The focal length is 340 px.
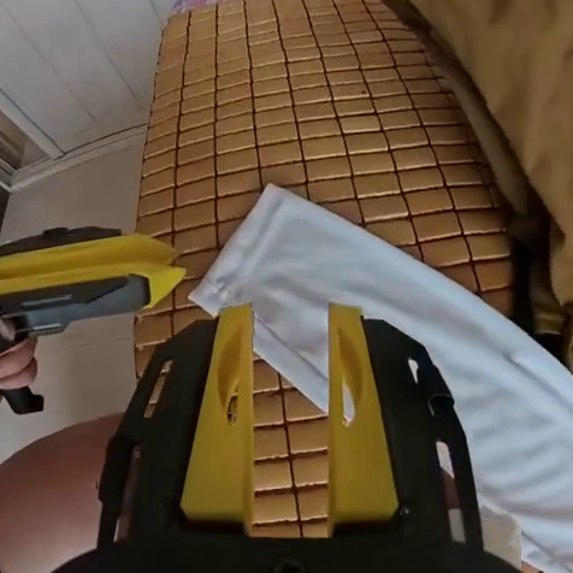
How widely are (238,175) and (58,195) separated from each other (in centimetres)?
102.0

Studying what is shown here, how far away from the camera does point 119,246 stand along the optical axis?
0.611 feet

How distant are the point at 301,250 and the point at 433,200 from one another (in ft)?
0.374

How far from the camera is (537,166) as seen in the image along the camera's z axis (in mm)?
150

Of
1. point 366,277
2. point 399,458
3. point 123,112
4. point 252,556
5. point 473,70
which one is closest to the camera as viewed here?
point 252,556

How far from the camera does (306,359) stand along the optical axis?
0.224 meters

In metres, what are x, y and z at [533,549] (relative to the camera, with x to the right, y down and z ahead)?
(0.187, 0.193, 0.161)

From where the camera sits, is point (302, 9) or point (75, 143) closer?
point (302, 9)

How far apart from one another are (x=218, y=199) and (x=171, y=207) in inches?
1.65

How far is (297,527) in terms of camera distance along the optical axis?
0.193m

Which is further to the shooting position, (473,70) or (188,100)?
(188,100)

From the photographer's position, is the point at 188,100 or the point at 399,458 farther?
the point at 188,100

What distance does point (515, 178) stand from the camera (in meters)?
0.186

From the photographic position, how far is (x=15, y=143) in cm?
91.2

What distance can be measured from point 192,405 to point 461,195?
0.260 meters

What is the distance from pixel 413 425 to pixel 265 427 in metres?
0.164

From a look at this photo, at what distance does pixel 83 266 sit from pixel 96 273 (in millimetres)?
13

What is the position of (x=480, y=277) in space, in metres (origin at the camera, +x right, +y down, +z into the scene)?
(0.145, -0.008, 0.228)

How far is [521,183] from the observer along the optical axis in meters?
0.184

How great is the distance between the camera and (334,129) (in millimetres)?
277

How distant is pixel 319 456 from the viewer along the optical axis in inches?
8.15

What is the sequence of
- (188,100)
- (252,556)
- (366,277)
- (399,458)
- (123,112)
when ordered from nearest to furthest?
1. (252,556)
2. (399,458)
3. (366,277)
4. (188,100)
5. (123,112)

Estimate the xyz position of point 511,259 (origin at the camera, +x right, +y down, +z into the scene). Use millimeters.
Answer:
(174, -23, 228)
